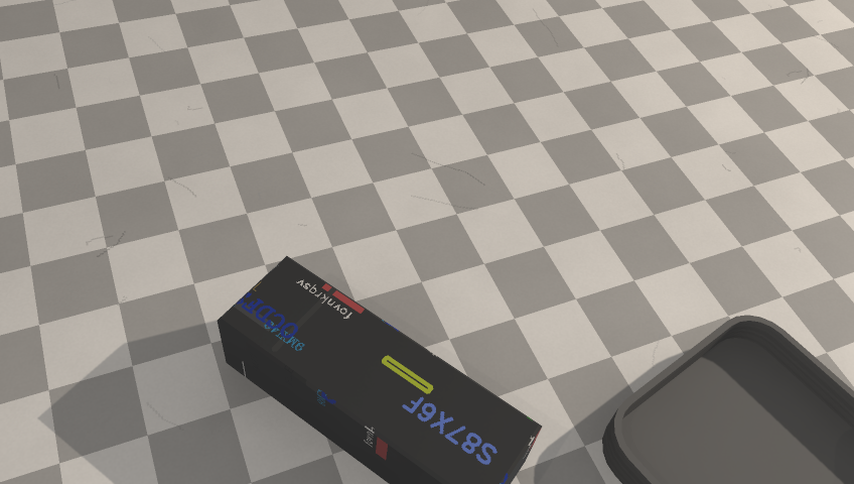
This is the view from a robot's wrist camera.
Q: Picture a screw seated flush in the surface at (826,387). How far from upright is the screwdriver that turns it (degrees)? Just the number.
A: 90
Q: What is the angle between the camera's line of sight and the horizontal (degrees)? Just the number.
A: 52
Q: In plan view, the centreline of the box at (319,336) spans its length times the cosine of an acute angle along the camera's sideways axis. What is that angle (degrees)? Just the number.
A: 35
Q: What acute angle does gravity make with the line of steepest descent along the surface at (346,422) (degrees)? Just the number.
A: 0
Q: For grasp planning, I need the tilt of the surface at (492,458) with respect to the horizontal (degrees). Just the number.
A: 0
